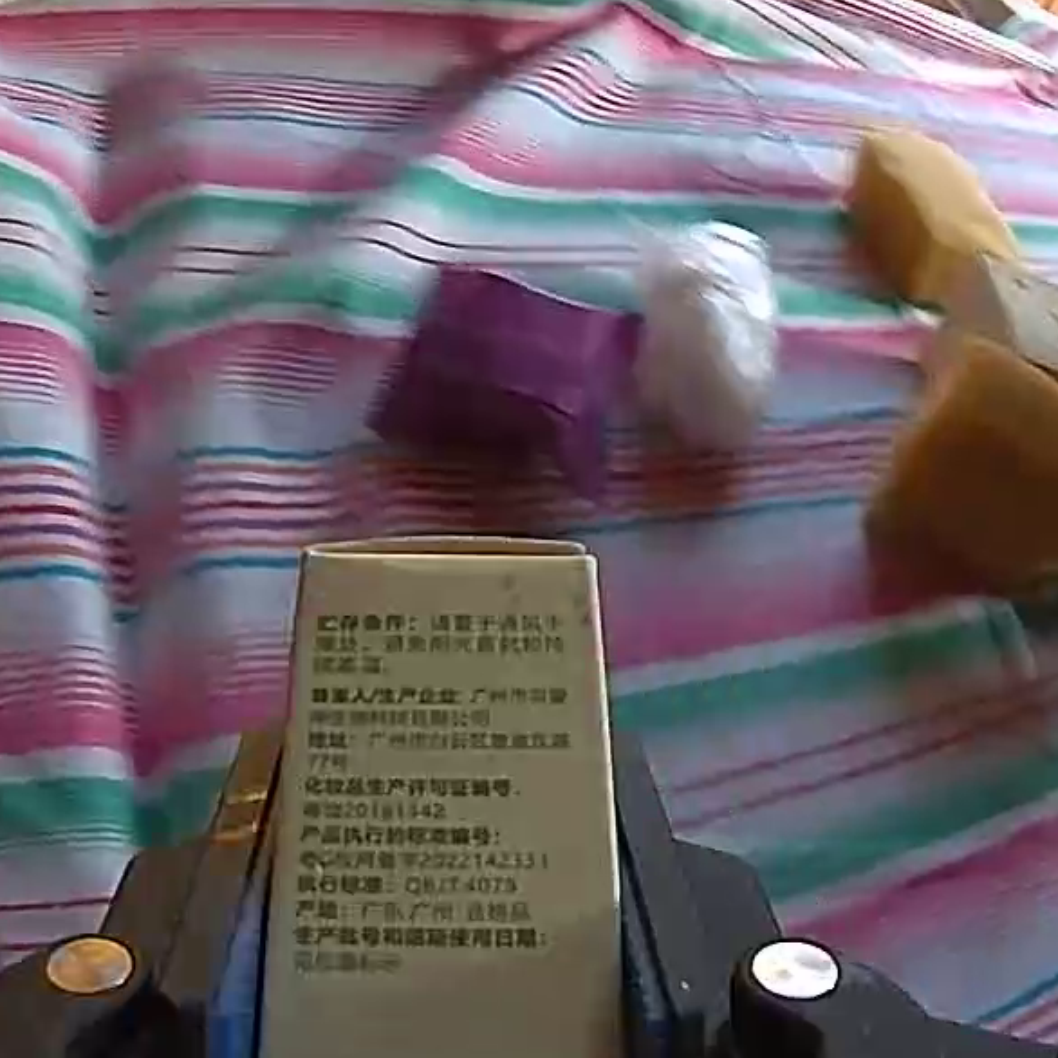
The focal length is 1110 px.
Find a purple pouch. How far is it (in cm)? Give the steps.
Location: (506, 369)
Edge pixels: (404, 345), (609, 404)
Apparent size = sqrt((609 - 404)**2 + (404 - 345)**2) = 213 px
Actual size ~ 5.2 cm
Depth = focal length * actual size / apparent size = 1110 * 5.2 / 213 = 27.1 cm
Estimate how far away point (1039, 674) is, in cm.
28.2
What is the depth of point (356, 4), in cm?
39.6
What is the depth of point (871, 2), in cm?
55.4
